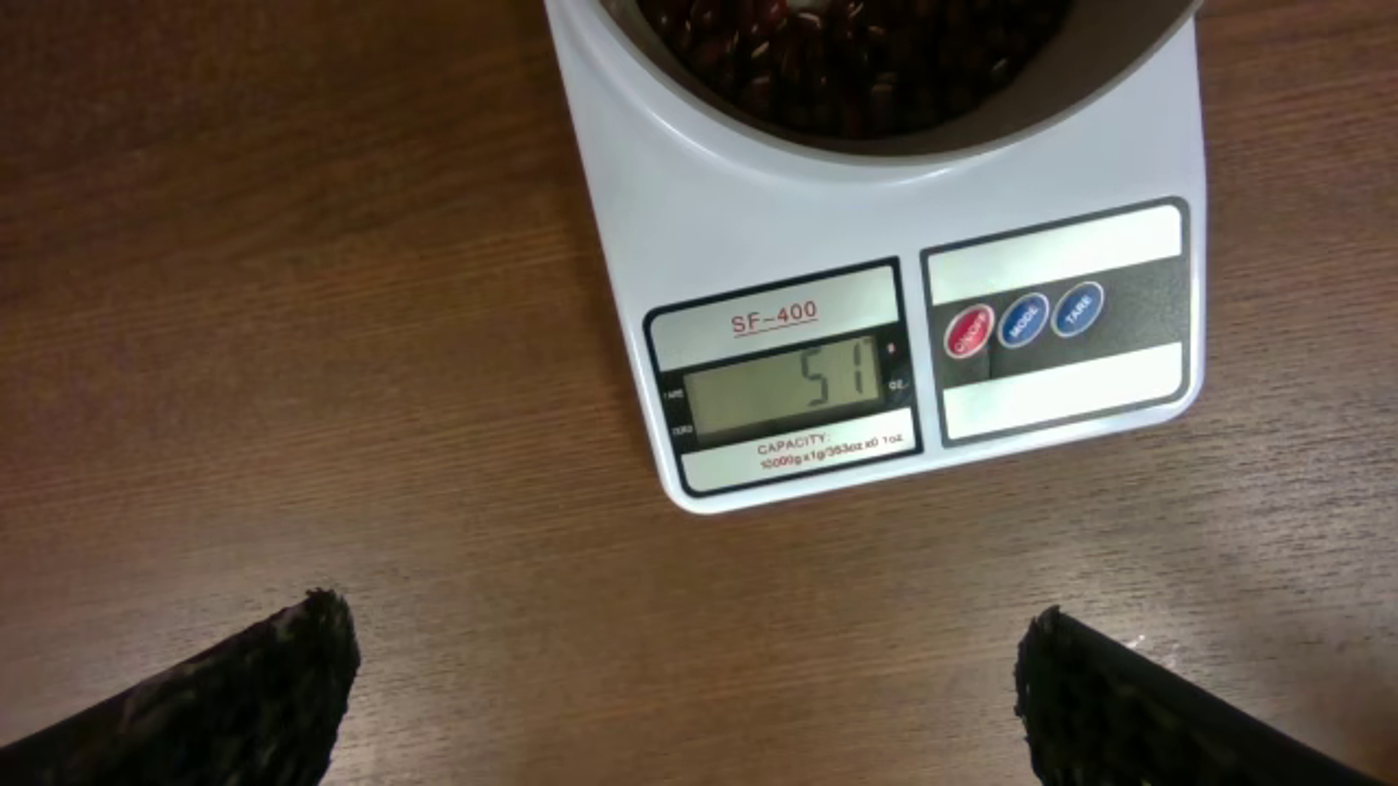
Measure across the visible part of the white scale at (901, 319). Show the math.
Actual size ~ 15.5 cm
Opposite edges: (606, 256), (1204, 256)
Size in pixels = 1204 - 606 = 598 px
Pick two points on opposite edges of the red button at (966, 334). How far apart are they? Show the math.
Actual size ~ 1.6 cm
Opposite edges: (948, 353), (991, 310)
Size in pixels = sqrt((991 - 948)**2 + (353 - 310)**2) = 61 px
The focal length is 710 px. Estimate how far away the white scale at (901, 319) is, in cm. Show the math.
Distance = focal length * actual size / size in pixels = 710 * 15.5 / 598 = 18.4 cm
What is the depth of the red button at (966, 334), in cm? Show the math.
Distance = focal length * actual size / size in pixels = 710 * 1.6 / 61 = 18.6 cm
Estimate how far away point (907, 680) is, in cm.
22.8
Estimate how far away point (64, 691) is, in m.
0.24
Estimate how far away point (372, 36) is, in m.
0.20
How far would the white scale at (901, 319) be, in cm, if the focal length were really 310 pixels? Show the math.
Distance = focal length * actual size / size in pixels = 310 * 15.5 / 598 = 8.0 cm
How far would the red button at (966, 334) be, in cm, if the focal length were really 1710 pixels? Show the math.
Distance = focal length * actual size / size in pixels = 1710 * 1.6 / 61 = 44.9 cm
